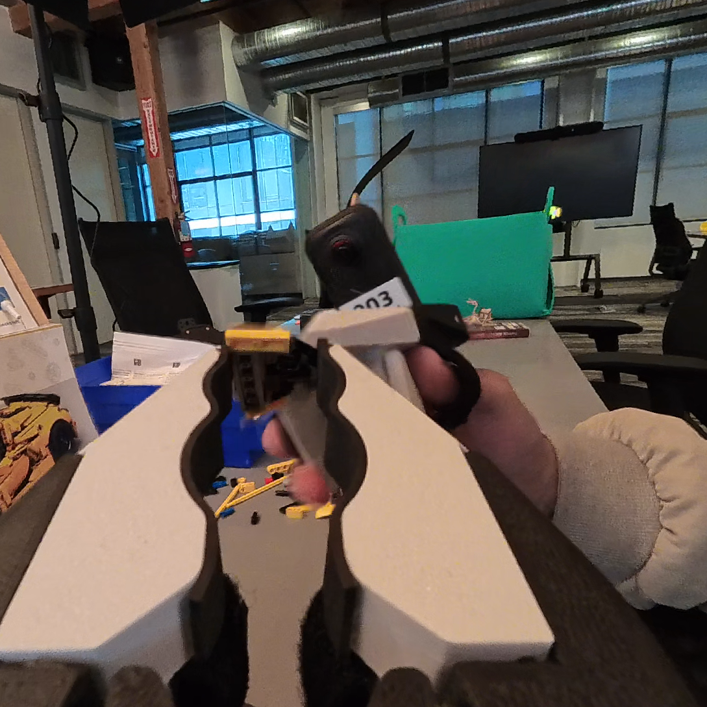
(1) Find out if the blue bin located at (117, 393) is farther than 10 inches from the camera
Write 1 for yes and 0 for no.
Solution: 1
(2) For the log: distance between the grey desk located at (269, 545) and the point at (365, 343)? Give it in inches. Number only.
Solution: 11.6
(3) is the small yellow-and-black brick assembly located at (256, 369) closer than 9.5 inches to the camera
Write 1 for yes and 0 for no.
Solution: 1
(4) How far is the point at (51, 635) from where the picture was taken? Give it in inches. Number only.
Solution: 2.2
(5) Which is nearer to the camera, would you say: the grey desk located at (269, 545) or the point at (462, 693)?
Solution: point at (462, 693)
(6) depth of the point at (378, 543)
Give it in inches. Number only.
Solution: 3.0
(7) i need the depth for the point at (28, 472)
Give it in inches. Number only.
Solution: 16.0
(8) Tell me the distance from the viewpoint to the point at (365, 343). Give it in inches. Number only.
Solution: 7.4
